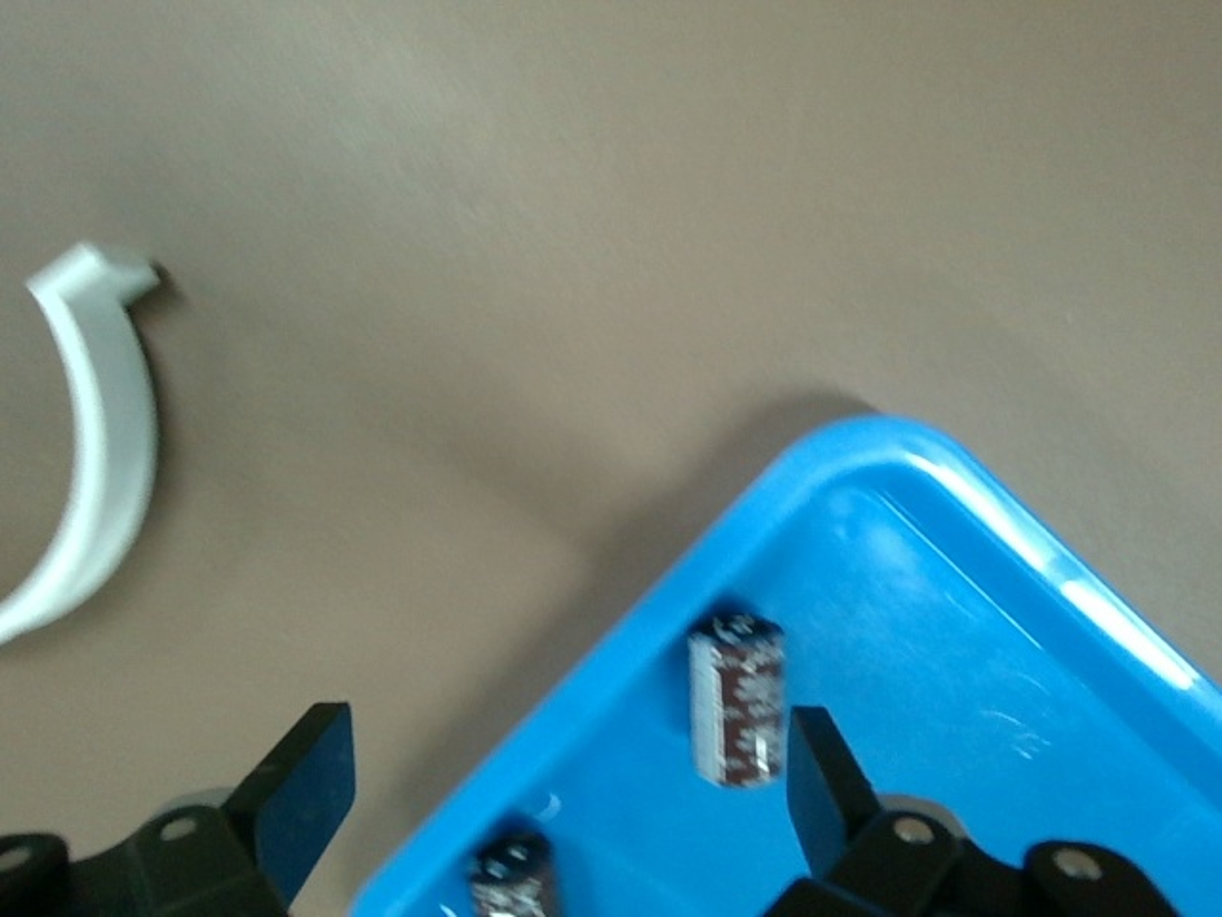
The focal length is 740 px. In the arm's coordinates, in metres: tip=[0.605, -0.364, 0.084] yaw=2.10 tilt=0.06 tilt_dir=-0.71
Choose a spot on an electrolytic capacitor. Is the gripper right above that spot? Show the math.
Electrolytic capacitor: at (736, 650)
Where the gripper would land: (592, 654)
Offset right in the picture ≈ 0.044 m
Offset up in the picture ≈ 0.001 m
Picture right, in the arm's axes = (cos(yaw), sin(yaw)) = (cos(2.10), sin(2.10)) = (-0.505, 0.863)
Picture up, in the arm's axes = (-sin(yaw), cos(yaw)) = (-0.863, -0.505)
Move = offset right × picture right + offset up × picture up = 0.044 × (-0.505, 0.863) + 0.001 × (-0.863, -0.505) = (-0.023, 0.037) m
Goal = tip + move = (0.605, -0.364) + (-0.023, 0.037) = (0.582, -0.327) m
Distance to move = √((-0.023)² + 0.037²) = 0.044 m
Lined up (within 0.02 m)? 0.044 ≥ 0.02, so no
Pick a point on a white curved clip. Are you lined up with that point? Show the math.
White curved clip: at (83, 291)
Where the gripper would land: (592, 654)
Offset right in the picture ≈ -0.157 m
Offset up in the picture ≈ 0.112 m
Picture right, in the arm's axes = (cos(yaw), sin(yaw)) = (cos(2.10), sin(2.10)) = (-0.505, 0.863)
Picture up, in the arm's axes = (-sin(yaw), cos(yaw)) = (-0.863, -0.505)
Move = offset right × picture right + offset up × picture up = -0.157 × (-0.505, 0.863) + 0.112 × (-0.863, -0.505) = (-0.017, -0.192) m
Goal = tip + move = (0.605, -0.364) + (-0.017, -0.192) = (0.588, -0.556) m
Distance to move = √((-0.017)² + (-0.192)²) = 0.193 m
Lined up (within 0.02 m)? 0.193 ≥ 0.02, so no
